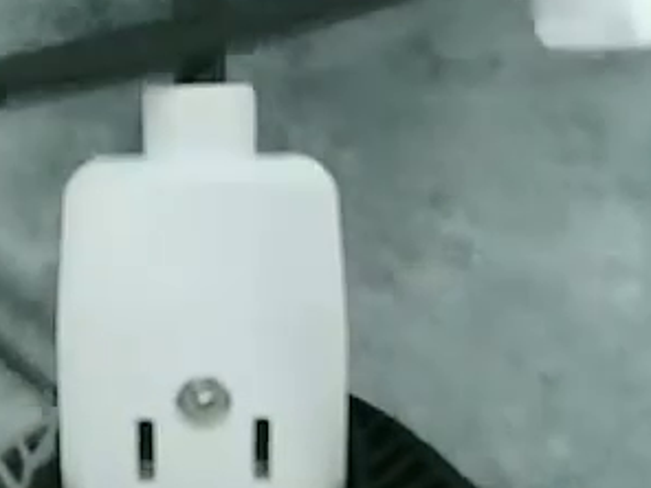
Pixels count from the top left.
From the camera's point of view, is pixel (223, 341) more than 0.05 metres away? (Y/N) Y
Less than 0.2 metres between the lens and the held socket @ (201, 311)? (Y/N) Y
Where along the depth axis is pixel (548, 407), counting from the camera? In metres, please. It's about 0.177 metres away.
How far does pixel (539, 225) lie from the point of view of this shot? In metres, please. Its depth is about 0.165 metres.
Find the depth of pixel (282, 317). In metres, please. About 0.107 metres.
